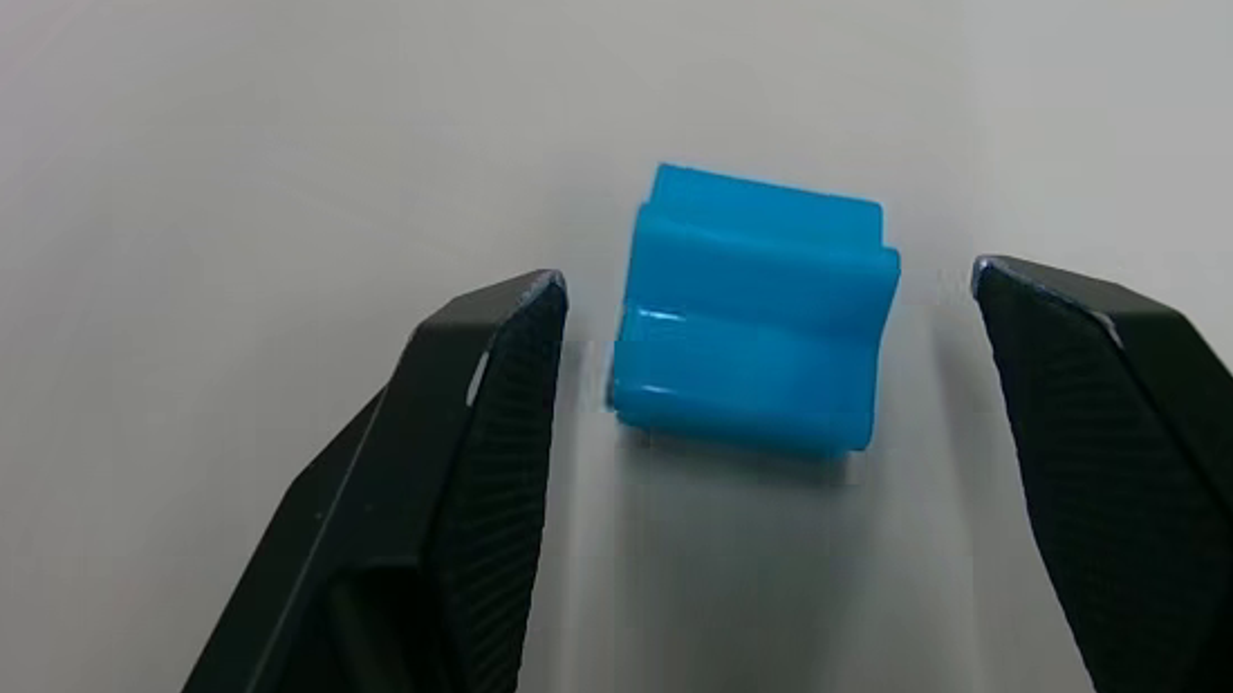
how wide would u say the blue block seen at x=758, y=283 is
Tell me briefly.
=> The true width of the blue block seen at x=758, y=283 is 2.8 cm.
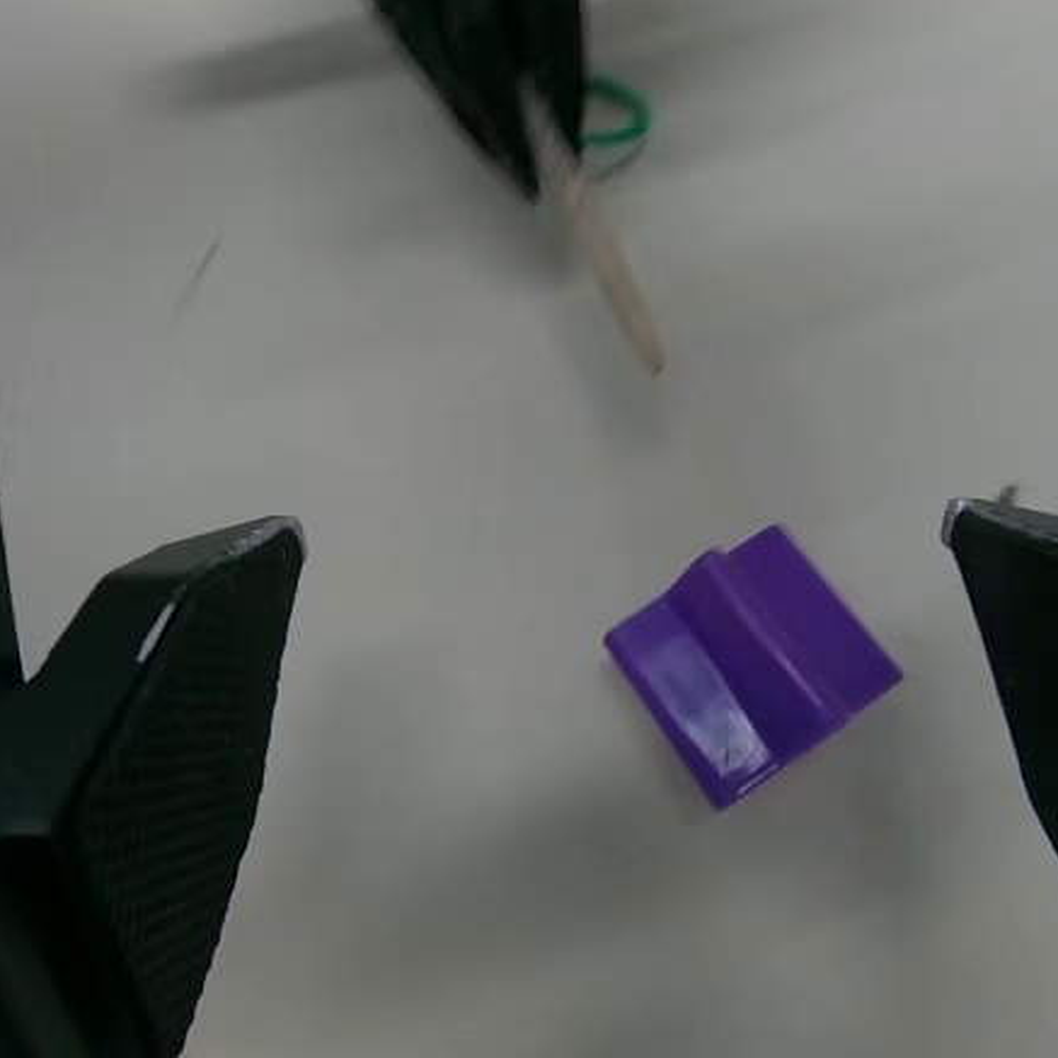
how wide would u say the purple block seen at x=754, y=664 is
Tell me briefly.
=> The true width of the purple block seen at x=754, y=664 is 3.0 cm.
